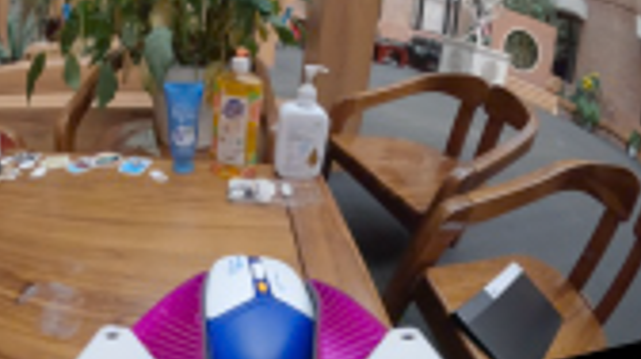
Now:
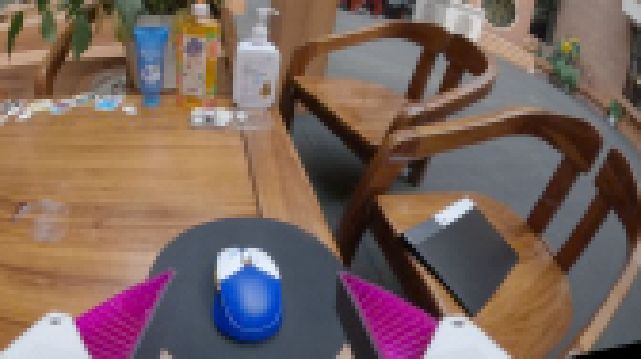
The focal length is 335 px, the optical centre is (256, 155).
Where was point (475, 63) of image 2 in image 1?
[516, 116]
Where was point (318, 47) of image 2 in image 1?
[356, 104]
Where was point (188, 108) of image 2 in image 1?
[226, 178]
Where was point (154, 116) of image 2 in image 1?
[186, 185]
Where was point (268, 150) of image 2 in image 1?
[319, 232]
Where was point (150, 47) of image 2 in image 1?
[183, 107]
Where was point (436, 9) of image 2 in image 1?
[463, 56]
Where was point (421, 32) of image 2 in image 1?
[459, 85]
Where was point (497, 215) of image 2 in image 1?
[542, 277]
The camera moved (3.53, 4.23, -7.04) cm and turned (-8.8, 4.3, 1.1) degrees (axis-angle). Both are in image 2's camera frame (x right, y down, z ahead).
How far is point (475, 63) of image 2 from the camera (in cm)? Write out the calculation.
Match in image 1: (516, 116)
Lens distortion: too large to triangulate
Depth ~ 103.7 cm
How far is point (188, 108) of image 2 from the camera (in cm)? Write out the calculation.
Match in image 1: (226, 178)
Lens distortion: small
Without the rotation = (226, 178) rotated by (8.8, -4.3, -1.1) degrees = (200, 127)
Shift in y = 127 - 108 = 19 px
Pixels from centre = 127 - 155 = -28 px
Depth = (focal length * move down - pixels from centre * move ahead) / shift = (335 * 4.23 - (-28) * (-7.04)) / 19 = (1417.05 - 197.12) / 19 = 1219.93 / 19 = 64.2 cm
